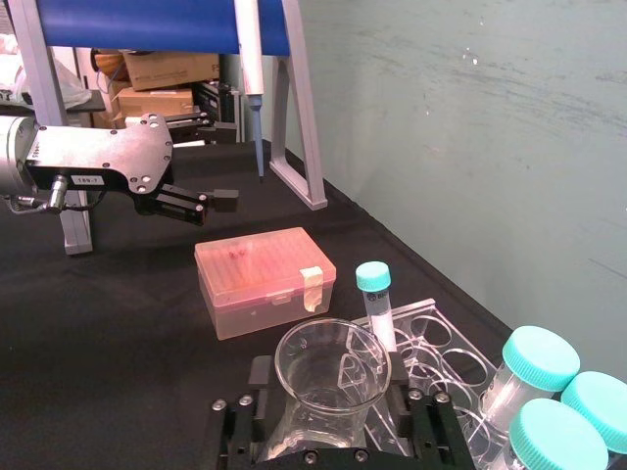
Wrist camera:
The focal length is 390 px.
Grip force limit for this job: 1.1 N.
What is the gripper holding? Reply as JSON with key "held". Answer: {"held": "glass flask"}
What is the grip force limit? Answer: 1.1 N
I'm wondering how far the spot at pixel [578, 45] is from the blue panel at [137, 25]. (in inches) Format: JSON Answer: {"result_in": 21.8}
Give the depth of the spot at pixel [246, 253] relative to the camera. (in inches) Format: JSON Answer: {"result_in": 14.6}
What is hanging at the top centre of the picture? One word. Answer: Pipette
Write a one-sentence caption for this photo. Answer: A robot workspace with lab equipment laid out on a black surface beside a grey wall.
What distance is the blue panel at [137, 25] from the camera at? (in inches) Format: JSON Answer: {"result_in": 15.4}
